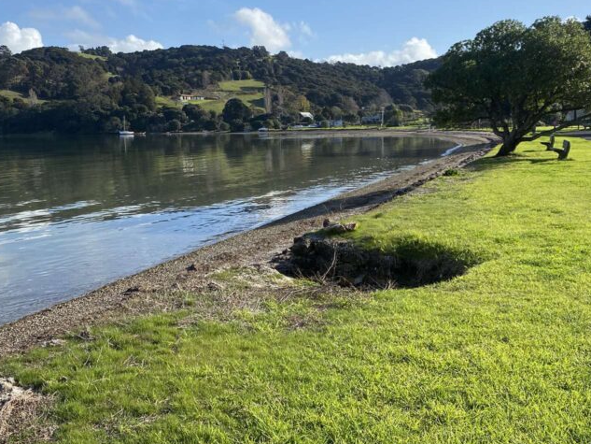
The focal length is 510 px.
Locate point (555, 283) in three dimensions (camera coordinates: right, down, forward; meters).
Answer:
(3.96, 0.92, 8.23)

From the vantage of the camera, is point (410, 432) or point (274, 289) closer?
point (410, 432)

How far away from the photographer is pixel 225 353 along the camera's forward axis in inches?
261

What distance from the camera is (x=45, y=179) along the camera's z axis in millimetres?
41751

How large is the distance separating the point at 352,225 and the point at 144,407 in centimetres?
944

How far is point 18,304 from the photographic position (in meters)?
13.0

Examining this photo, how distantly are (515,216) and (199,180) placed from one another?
2966 centimetres

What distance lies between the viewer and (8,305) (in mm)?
12990

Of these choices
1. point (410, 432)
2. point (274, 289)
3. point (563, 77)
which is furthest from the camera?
point (563, 77)

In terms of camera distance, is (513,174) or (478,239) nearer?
(478,239)

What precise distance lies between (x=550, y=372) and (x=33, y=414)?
216 inches

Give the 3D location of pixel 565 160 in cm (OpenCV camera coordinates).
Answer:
(1535, -361, 3027)

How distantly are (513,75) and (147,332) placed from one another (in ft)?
98.4

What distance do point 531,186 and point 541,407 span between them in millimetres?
16629

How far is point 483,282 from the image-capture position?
28.3 feet

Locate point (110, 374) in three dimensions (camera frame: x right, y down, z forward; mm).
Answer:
(-2346, 1911, 6436)

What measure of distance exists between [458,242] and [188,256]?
29.6ft

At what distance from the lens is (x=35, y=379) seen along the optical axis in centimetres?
652

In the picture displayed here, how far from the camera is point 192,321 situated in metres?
8.40

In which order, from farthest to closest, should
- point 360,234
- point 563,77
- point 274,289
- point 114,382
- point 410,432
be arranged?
point 563,77, point 360,234, point 274,289, point 114,382, point 410,432

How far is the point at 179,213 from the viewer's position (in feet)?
85.6

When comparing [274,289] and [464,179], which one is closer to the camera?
[274,289]

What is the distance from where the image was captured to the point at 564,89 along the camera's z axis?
3117cm
